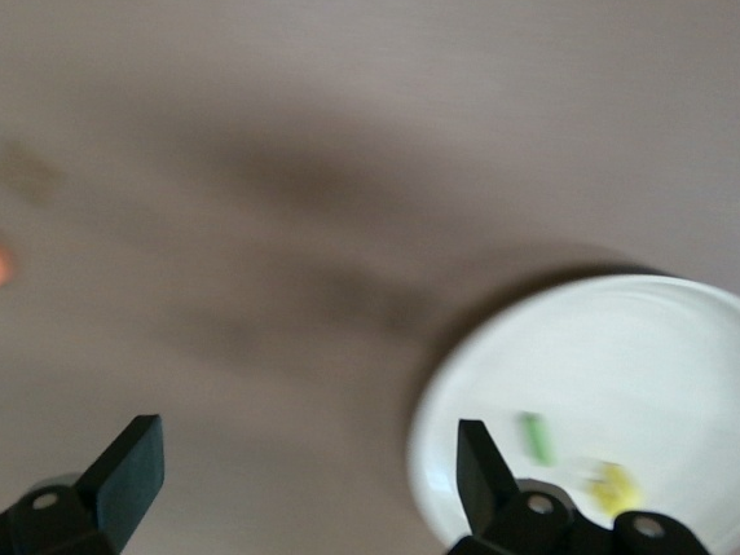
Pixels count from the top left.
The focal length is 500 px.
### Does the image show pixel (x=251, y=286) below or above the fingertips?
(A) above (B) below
(A)

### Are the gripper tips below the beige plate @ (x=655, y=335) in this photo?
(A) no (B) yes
(B)

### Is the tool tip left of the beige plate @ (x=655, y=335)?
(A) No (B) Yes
(B)

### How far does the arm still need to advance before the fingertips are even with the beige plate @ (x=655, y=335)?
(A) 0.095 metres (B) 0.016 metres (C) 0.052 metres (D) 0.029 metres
(A)

